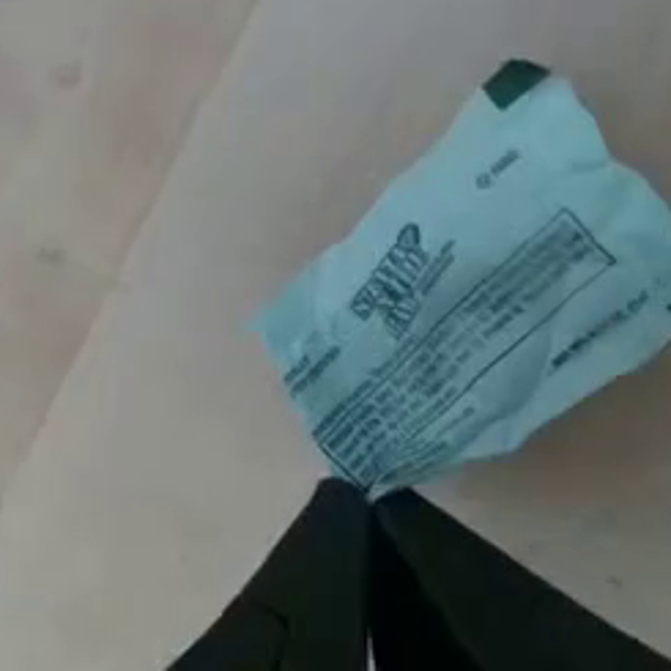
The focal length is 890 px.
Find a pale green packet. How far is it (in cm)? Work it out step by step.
Location: (513, 283)
Opposite edges: (312, 433), (629, 168)
Apparent span = √((629 - 312)² + (433 - 168)²) = 413 px
Actual span ≈ 5.0 cm
Depth = focal length × actual span / apparent span = 890 × 5.0 / 413 = 10.8 cm
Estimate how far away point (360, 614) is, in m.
0.07
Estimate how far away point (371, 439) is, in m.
0.11
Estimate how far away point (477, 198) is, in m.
0.10
